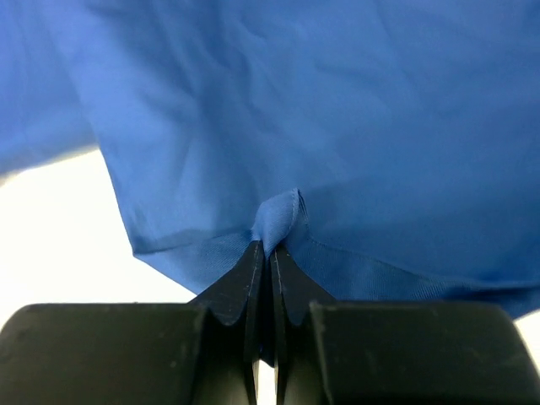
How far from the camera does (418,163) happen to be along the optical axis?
0.258 metres

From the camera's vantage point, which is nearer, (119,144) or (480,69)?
(480,69)

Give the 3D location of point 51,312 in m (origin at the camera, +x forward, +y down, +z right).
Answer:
(0.033, 0.011, -0.022)

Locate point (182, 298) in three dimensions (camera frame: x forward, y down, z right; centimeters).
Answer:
(37.8, 11.1, -9.8)

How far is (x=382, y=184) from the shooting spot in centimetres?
26.3

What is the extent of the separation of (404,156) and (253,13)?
0.576ft

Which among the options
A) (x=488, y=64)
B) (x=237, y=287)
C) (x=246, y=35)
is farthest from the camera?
(x=246, y=35)

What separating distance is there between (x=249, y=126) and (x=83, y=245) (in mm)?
295

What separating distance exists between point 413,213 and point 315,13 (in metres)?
0.178

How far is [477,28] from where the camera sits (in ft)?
0.768

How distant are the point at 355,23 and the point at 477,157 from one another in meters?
0.139

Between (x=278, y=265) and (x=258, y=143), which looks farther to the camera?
(x=258, y=143)

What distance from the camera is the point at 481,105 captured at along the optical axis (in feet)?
0.795

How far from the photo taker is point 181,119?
302 millimetres

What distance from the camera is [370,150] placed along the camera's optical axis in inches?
10.54

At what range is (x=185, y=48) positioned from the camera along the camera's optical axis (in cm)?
29.9

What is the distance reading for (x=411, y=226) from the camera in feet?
0.826

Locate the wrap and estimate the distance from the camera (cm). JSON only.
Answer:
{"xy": [283, 215], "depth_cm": 14.3}
